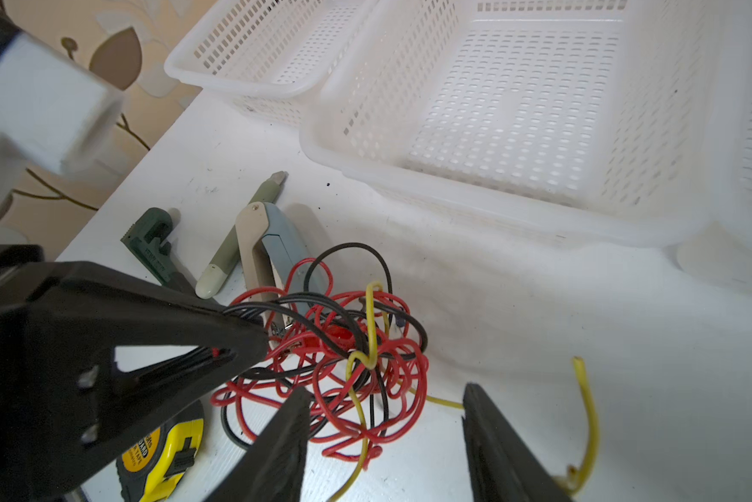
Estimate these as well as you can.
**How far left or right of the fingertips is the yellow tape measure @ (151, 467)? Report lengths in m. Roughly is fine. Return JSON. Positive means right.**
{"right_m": -0.18}

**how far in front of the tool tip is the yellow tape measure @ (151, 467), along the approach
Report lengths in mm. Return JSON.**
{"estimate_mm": 67}

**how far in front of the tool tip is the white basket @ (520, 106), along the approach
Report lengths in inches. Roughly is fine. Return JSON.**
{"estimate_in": 11}

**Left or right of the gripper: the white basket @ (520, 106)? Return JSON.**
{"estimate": "right"}

